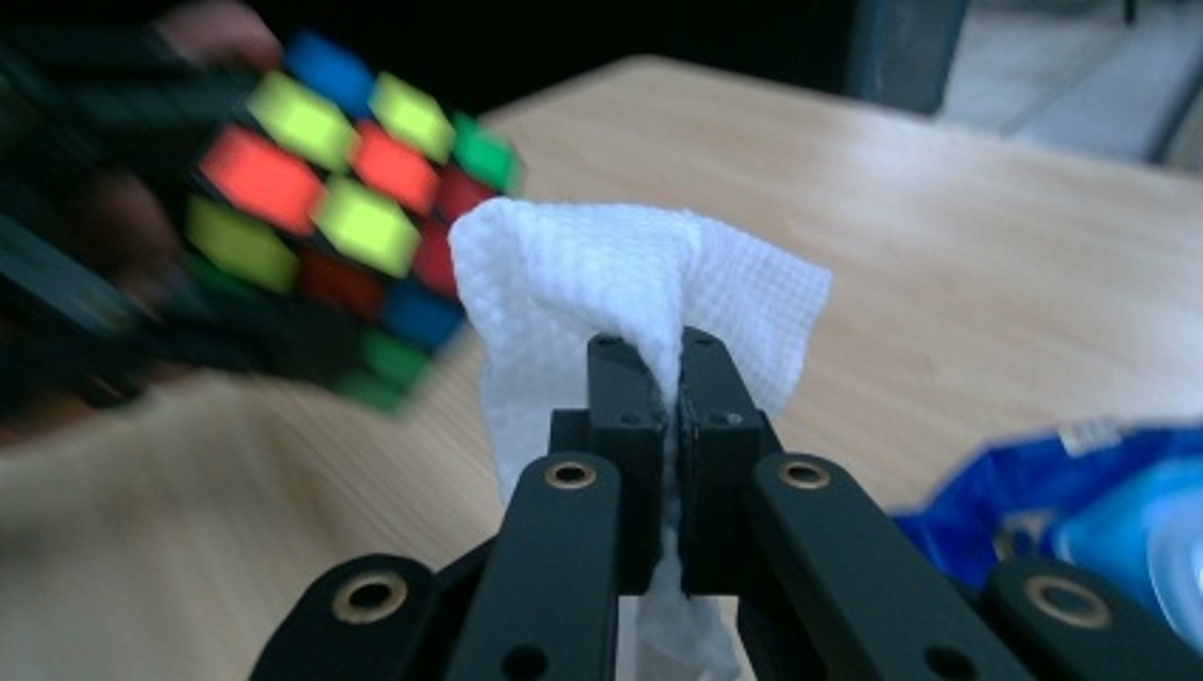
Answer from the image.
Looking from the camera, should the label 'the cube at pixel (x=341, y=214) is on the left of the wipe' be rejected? no
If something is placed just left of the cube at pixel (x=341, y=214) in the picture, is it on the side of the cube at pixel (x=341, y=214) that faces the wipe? no
